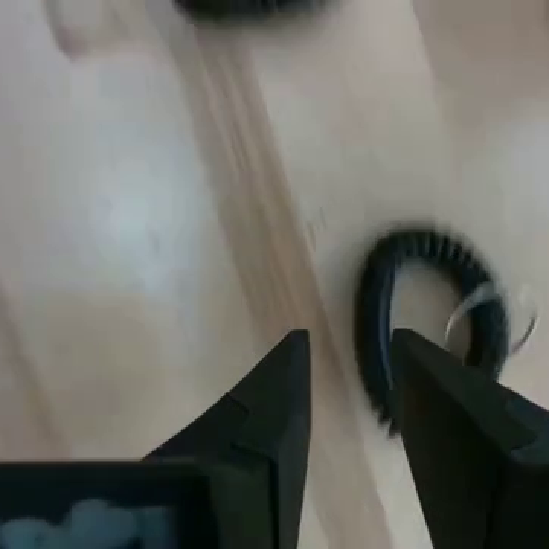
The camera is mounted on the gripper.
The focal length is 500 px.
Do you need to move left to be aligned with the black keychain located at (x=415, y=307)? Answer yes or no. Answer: No
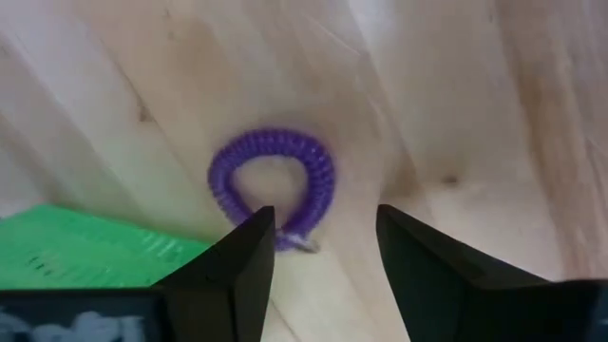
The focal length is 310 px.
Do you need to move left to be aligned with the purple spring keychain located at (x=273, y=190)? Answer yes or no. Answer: Yes
